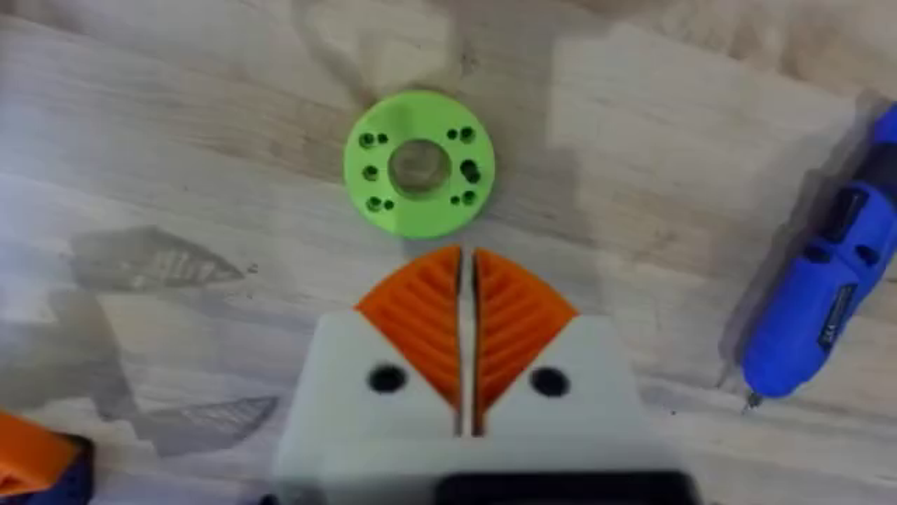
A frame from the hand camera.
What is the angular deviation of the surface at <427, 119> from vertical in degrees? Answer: 86
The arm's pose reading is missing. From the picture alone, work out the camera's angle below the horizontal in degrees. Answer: 66
